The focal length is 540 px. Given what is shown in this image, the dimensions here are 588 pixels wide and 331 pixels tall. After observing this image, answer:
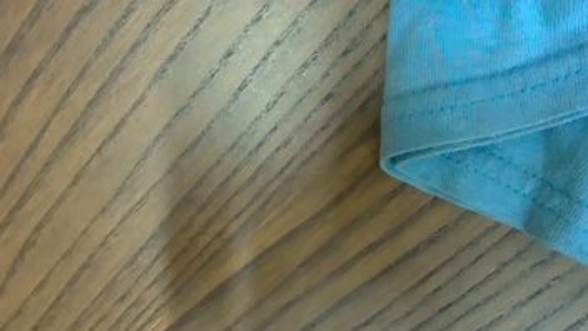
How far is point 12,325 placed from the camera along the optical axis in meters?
0.178

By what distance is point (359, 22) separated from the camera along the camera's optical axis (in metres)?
0.154

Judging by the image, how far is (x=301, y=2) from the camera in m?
0.155

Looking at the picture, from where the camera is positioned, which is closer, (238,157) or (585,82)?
(585,82)

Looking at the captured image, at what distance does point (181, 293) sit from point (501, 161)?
103 millimetres

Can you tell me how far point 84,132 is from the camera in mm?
165

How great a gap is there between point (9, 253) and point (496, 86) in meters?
0.158

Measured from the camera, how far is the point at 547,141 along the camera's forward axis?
149 millimetres

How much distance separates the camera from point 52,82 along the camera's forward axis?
16.4 centimetres

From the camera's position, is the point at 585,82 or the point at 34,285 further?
the point at 34,285

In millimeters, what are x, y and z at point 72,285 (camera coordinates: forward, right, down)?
(174, -74, 40)

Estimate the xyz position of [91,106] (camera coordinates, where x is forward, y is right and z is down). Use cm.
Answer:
(16.4, -6.3, -1.8)

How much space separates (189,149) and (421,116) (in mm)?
68

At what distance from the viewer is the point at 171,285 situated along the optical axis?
170mm

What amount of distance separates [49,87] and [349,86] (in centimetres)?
9.2

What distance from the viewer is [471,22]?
0.476ft

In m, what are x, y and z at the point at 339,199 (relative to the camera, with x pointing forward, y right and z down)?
(0.162, 0.013, 0.010)

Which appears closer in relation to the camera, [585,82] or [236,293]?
[585,82]

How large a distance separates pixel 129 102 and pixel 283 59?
0.049 meters

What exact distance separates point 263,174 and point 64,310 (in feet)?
0.273

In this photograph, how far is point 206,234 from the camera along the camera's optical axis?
0.167 metres
